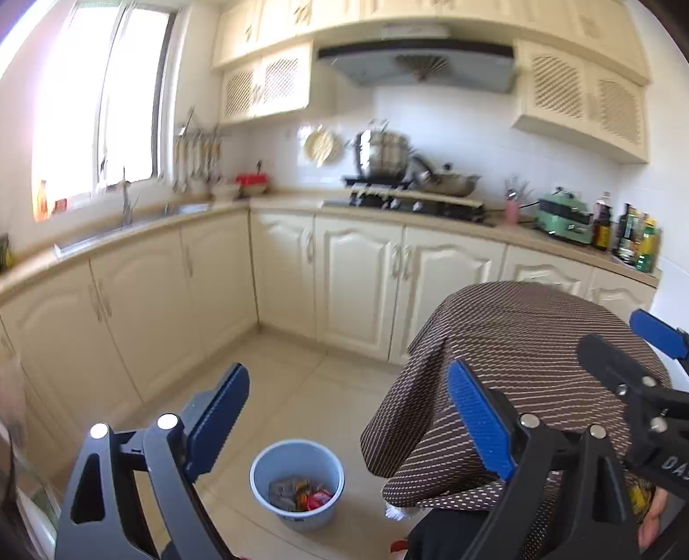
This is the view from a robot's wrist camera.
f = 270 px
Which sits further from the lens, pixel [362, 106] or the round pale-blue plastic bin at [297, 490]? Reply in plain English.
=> Farther: pixel [362, 106]
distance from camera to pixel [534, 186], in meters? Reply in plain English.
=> Somewhere near 1.155m.
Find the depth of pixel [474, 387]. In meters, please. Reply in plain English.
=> It's 0.089m away.
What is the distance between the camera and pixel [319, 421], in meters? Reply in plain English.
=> Close to 1.007m.
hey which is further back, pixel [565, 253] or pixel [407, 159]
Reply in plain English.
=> It's pixel [407, 159].
